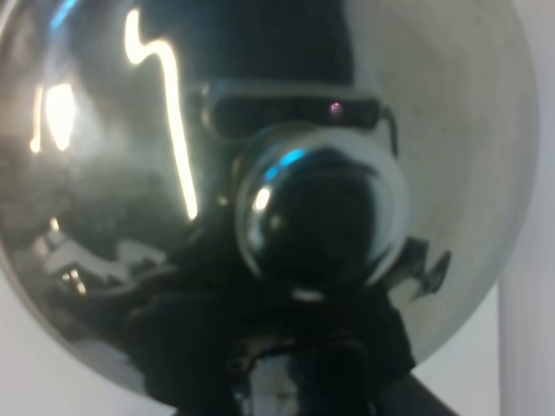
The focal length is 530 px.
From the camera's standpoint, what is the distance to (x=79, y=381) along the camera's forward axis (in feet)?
0.889

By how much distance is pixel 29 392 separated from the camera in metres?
0.258
